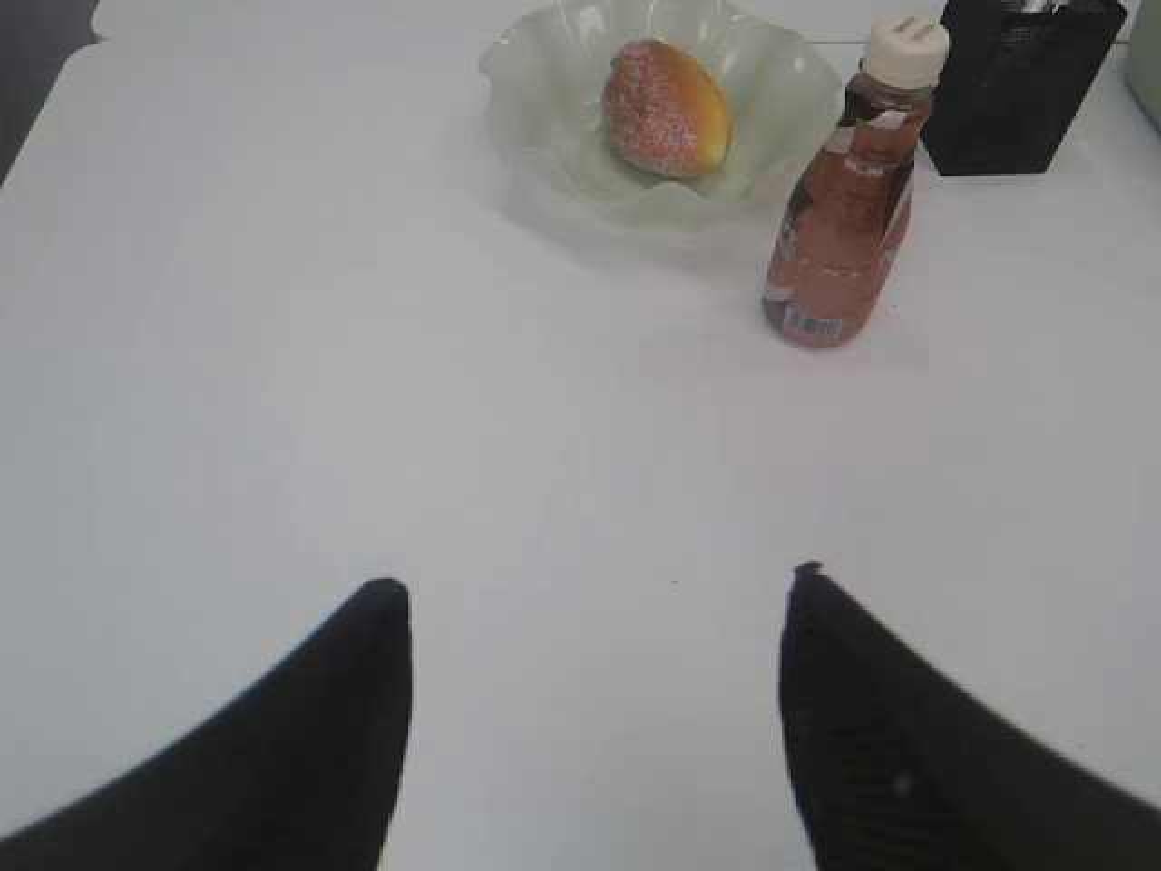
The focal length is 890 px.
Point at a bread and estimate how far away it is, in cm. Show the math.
Location: (666, 107)
Edge pixels: (605, 91), (731, 133)
Size in the image = sqrt((731 - 605)^2 + (133 - 91)^2) = 133 px
True size: about 7.9 cm
Distance = focal length * true size / size in the image = 890 * 7.9 / 133 = 52.9 cm
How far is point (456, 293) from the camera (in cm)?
47.9
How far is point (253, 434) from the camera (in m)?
0.415
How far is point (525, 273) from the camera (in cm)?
49.0
